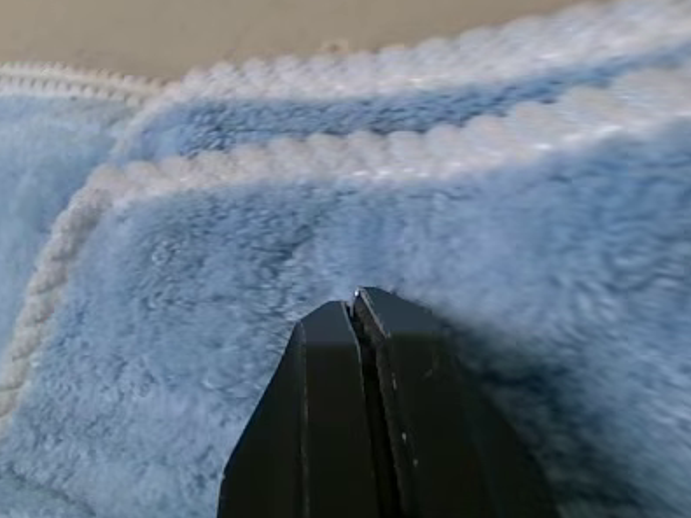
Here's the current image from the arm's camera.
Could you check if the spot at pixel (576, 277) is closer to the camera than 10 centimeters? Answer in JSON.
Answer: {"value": true}
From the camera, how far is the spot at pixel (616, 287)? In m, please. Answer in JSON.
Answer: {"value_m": 0.08}
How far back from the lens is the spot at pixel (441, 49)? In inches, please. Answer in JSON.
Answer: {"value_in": 5}
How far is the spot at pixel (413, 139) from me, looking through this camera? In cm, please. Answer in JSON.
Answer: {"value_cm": 11}
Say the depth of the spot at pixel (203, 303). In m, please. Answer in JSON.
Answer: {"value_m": 0.10}
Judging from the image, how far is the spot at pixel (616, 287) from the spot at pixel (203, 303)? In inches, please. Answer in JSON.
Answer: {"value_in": 2}
